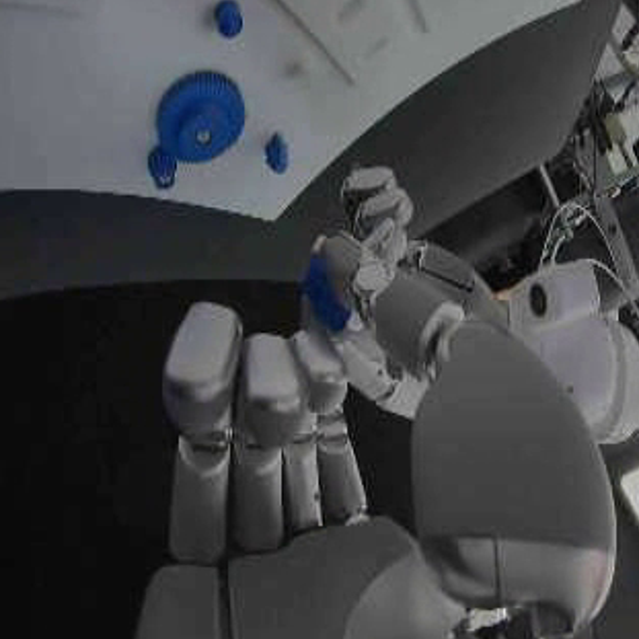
[INFO] farther target (the spot at pixel column 138, row 247, the spot at pixel column 401, row 169): the spot at pixel column 401, row 169
[INFO] the spot at pixel column 161, row 144 distance from viewpoint: 170 mm
[INFO] closer: the spot at pixel column 352, row 111 or the spot at pixel column 566, row 124: the spot at pixel column 352, row 111
[INFO] the spot at pixel column 196, row 173 or the spot at pixel column 239, row 118 in front: the spot at pixel column 239, row 118
